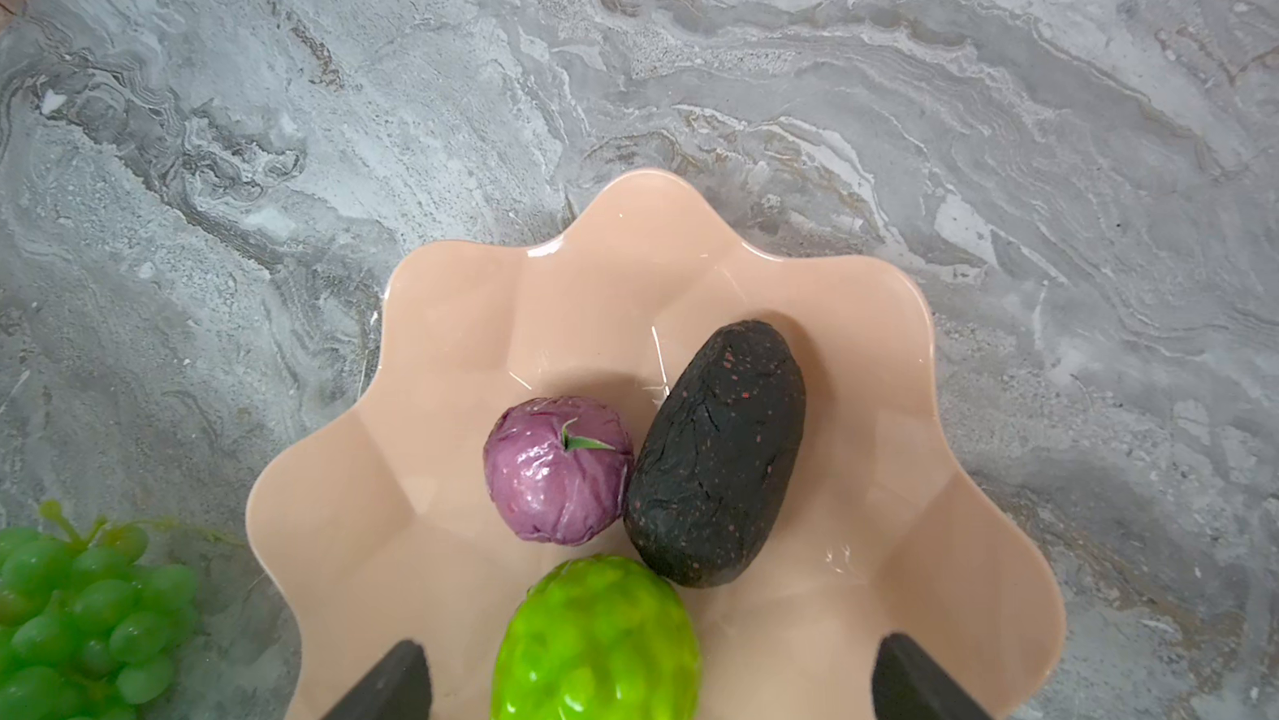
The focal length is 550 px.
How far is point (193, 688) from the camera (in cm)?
24.6
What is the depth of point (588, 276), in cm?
22.7
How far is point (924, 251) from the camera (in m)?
0.250
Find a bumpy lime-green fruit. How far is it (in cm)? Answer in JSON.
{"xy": [598, 653], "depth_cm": 15.5}
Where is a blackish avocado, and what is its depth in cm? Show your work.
Pixel: (718, 453)
Edges: (652, 426), (789, 479)
Size in pixels = sqrt((789 - 652)^2 + (479 - 426)^2) = 147 px
Physical size ≈ 4.9 cm
Distance = focal length * physical size / size in pixels = 550 * 4.9 / 147 = 18.3 cm
